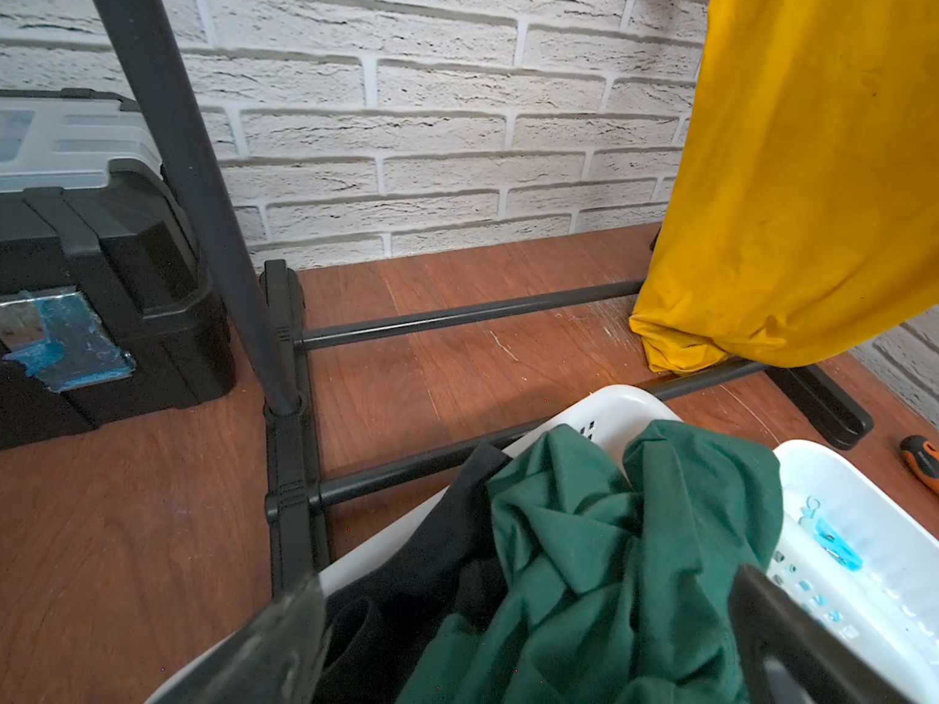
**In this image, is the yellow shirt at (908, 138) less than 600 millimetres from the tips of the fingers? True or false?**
True.

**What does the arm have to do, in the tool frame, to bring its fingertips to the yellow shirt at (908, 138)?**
Right by 277 millimetres; up by 82 millimetres; forward by 271 millimetres.

